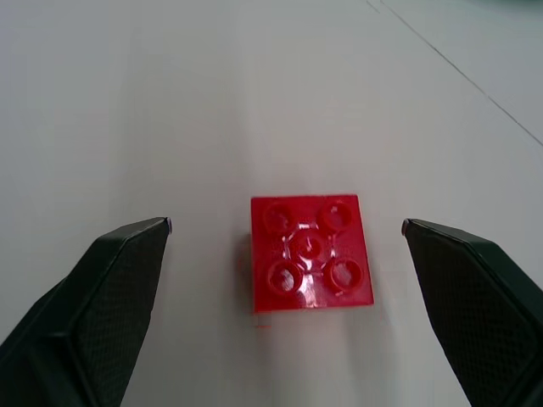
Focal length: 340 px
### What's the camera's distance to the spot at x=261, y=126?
14.9 cm.

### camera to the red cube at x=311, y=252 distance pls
9.6 cm.

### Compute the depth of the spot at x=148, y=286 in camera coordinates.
8.4 cm.

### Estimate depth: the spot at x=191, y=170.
13.7 cm.

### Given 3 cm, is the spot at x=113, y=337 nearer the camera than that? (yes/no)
No.

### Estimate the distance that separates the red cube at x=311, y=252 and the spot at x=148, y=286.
4.4 cm.

